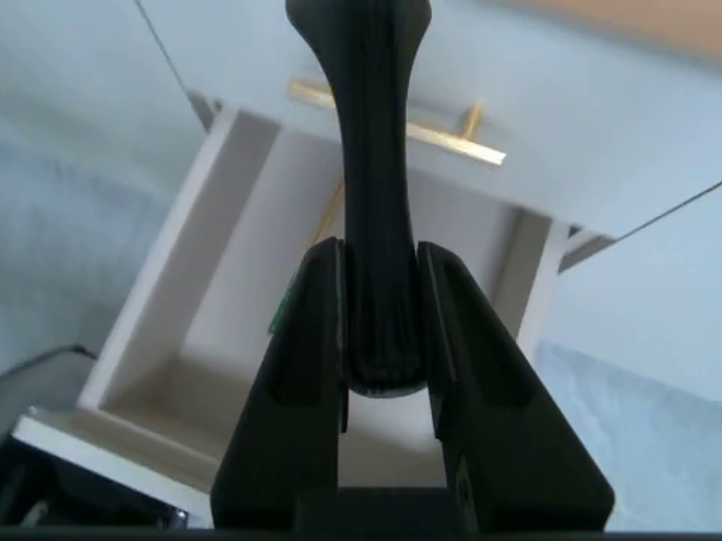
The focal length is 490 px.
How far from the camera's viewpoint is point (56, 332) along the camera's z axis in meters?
0.999

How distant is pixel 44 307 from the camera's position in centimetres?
101.0

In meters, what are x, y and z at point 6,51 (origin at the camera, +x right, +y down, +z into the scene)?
(-0.390, -0.241, 0.524)

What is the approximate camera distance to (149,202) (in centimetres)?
105.4

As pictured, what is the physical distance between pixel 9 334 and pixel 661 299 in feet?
3.845

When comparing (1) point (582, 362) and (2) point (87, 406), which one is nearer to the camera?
(2) point (87, 406)

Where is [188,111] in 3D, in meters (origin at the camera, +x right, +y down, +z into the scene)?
(-0.182, -0.168, 0.512)

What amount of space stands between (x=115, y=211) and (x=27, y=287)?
9.54 inches

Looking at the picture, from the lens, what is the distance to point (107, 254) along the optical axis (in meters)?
1.031

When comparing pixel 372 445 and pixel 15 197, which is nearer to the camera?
pixel 372 445

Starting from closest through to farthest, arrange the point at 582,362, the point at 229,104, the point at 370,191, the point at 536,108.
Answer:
the point at 370,191
the point at 536,108
the point at 229,104
the point at 582,362

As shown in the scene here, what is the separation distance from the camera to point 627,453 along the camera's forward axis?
94.5cm

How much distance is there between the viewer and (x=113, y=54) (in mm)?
445

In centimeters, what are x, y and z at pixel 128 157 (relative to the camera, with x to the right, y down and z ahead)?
(-36.8, -18.0, 76.4)

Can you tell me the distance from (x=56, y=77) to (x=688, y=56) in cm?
60.0

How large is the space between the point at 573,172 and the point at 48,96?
0.630 m

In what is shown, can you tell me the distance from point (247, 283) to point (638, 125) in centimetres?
43.2

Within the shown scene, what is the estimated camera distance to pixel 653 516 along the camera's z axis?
3.031 feet

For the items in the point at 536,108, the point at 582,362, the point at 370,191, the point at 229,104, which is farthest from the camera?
the point at 582,362

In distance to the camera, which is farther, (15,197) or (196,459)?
(15,197)

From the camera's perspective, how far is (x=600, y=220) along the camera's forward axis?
1.553ft

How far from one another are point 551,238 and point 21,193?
1.105 meters

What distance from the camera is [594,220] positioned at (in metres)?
0.477
